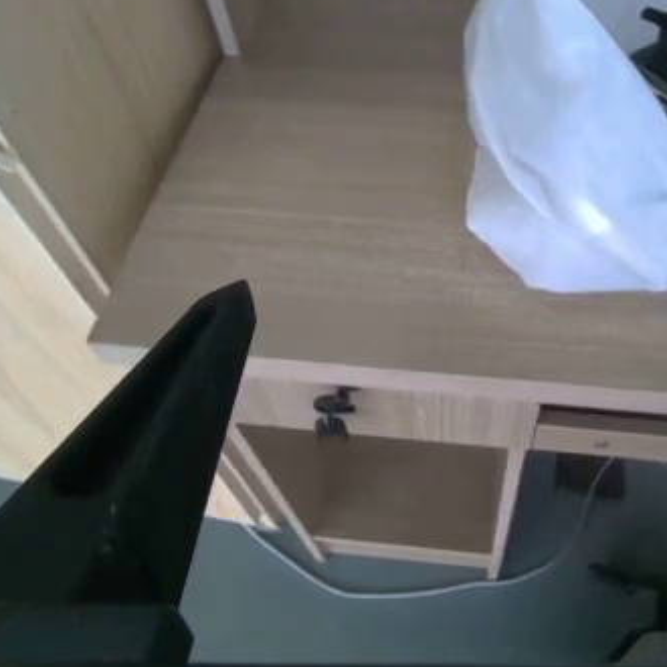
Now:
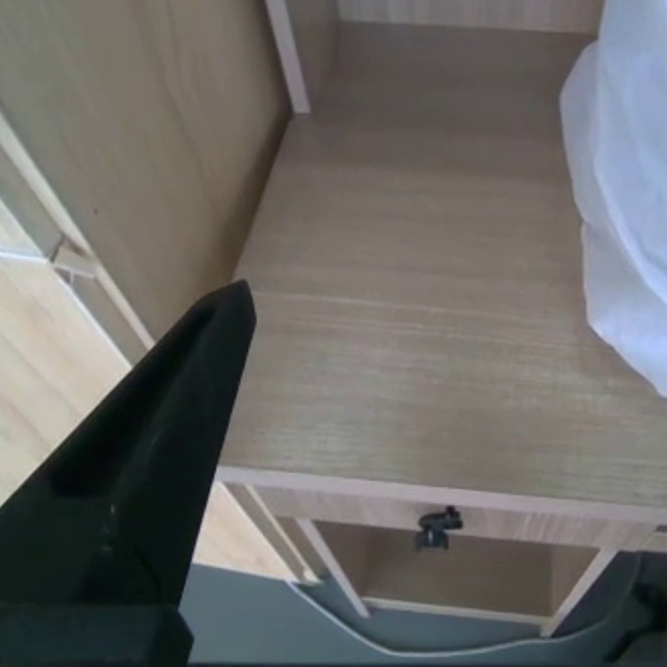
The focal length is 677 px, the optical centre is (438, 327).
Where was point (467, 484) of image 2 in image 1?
[356, 361]
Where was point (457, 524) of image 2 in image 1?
[349, 407]
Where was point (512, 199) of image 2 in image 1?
[417, 127]
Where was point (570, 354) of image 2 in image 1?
[455, 255]
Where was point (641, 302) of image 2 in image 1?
[508, 200]
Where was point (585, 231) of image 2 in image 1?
[478, 151]
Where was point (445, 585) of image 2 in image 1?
[393, 525]
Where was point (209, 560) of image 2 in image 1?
hidden
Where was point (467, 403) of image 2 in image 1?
[358, 295]
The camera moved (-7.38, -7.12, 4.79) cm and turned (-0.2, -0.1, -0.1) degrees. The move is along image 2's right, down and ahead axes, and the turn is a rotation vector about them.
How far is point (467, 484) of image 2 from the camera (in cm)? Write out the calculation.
Same point in image 1: (356, 361)
Lens distortion: small
Corrected for the turn = (356, 361) rotated by (0.2, 0.1, 0.1) degrees = (357, 358)
Parallax in y = 358 - 484 = -126 px
Pixels from centre = 358 - 327 = 31 px
Depth = (focal length * move down - pixels from centre * move ahead) / parallax = (677 * (-7.12) - 31 * 4.79) / (-126) = (-4820.24 - 148.49) / (-126) = -4968.73 / (-126) = 39.4 cm
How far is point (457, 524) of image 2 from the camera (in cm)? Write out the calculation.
Same point in image 1: (349, 407)
Lens distortion: small
Corrected for the turn = (349, 407) rotated by (0.2, 0.1, 0.1) degrees = (350, 404)
Parallax in y = 404 - 524 = -120 px
Pixels from centre = 404 - 327 = 77 px
Depth = (focal length * move down - pixels from centre * move ahead) / parallax = (677 * (-7.12) - 77 * 4.79) / (-120) = (-4820.24 - 368.83) / (-120) = -5189.07 / (-120) = 43.2 cm
